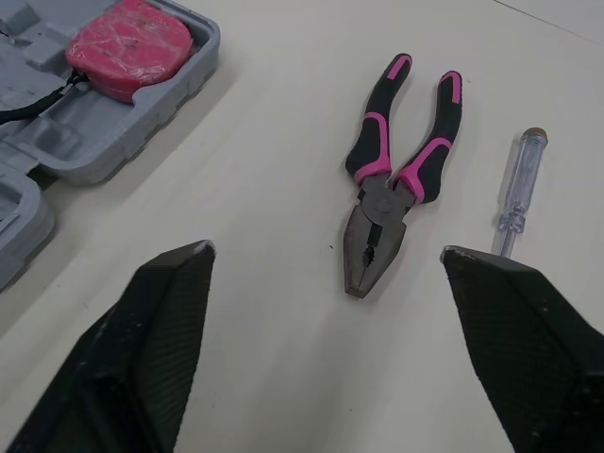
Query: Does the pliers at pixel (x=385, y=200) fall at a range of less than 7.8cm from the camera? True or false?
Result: false
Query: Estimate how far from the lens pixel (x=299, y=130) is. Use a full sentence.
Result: The distance between the lens and pixel (x=299, y=130) is 21cm.
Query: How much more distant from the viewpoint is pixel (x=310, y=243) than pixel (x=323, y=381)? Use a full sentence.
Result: The additional distance from the camera to pixel (x=310, y=243), beyond pixel (x=323, y=381), is 3cm.
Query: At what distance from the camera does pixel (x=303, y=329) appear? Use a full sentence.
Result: The estimated depth of pixel (x=303, y=329) from the camera is 16cm.
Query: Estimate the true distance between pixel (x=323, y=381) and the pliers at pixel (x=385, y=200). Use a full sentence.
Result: distance from pixel (x=323, y=381) to the pliers at pixel (x=385, y=200) is roughly 9cm
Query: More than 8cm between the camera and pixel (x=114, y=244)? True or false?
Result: true
